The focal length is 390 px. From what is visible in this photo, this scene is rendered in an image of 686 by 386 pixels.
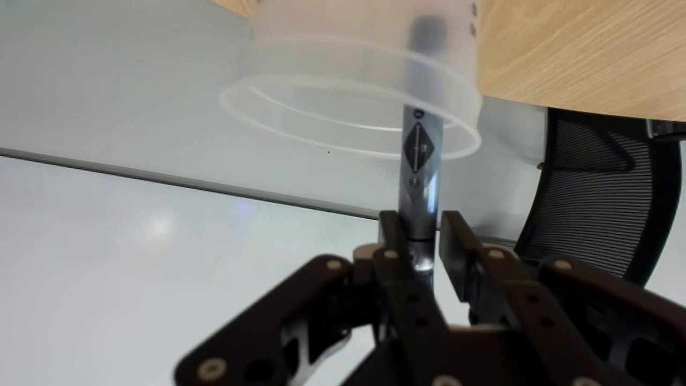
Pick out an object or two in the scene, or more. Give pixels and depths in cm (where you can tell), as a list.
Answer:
- marker (419, 192): 15.3 cm
- mesh chair (606, 192)

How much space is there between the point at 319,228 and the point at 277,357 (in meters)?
1.09

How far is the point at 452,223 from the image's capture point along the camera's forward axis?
15.4cm

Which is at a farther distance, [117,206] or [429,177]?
[117,206]

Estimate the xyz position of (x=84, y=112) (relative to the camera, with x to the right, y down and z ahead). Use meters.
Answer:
(-0.770, -0.241, 1.157)

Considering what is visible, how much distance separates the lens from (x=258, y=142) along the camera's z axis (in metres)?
1.17

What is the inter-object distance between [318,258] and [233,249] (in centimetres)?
110.5

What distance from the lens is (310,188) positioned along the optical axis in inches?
46.80

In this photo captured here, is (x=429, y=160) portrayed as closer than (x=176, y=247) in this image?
Yes

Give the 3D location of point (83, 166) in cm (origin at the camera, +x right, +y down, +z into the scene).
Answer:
(-78.6, -8.3, 117.9)

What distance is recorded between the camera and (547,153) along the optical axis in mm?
1081

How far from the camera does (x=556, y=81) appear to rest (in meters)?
0.32

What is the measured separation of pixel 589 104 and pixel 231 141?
99.2 cm

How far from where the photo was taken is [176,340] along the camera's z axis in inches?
45.50

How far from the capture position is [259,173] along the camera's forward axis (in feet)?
3.88

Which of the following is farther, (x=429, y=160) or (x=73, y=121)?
(x=73, y=121)

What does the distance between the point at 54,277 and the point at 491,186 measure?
51.69 inches

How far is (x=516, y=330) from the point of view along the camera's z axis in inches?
3.52
